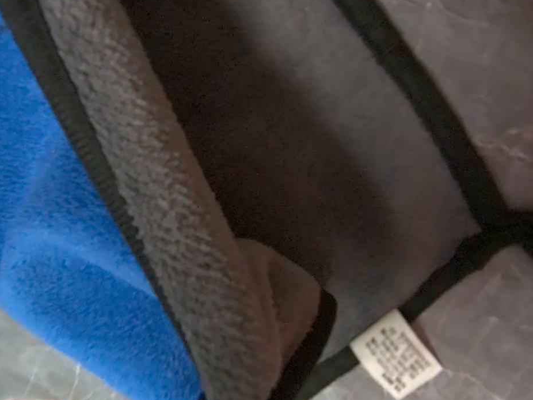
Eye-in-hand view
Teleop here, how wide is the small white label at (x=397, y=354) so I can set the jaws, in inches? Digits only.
0.9
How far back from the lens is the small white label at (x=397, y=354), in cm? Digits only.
14.7
